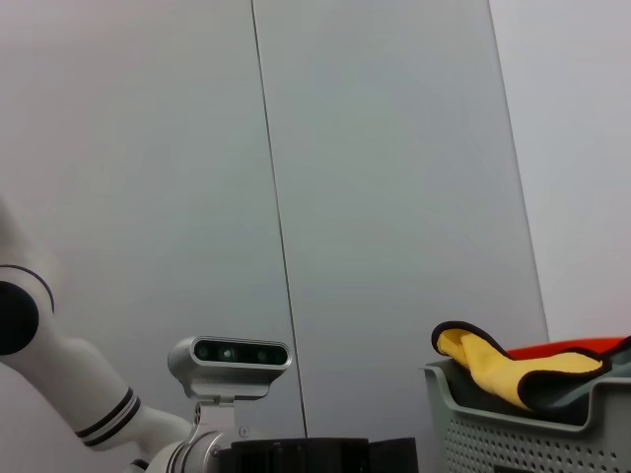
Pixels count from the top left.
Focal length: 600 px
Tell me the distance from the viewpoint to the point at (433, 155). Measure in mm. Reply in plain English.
The distance from the camera to the point at (433, 155) is 898 mm.
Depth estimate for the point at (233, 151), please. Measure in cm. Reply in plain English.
Looking through the camera, the point at (233, 151) is about 81.9 cm away.
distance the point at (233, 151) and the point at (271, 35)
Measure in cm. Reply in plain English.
The Euclidean distance from the point at (233, 151) to the point at (271, 35) measures 17.7 cm.
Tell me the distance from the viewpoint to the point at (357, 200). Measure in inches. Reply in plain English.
The point at (357, 200) appears at a camera distance of 33.8 in.
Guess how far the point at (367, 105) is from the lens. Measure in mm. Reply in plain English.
The camera sees the point at (367, 105) at a depth of 877 mm.
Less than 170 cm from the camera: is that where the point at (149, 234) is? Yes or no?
Yes
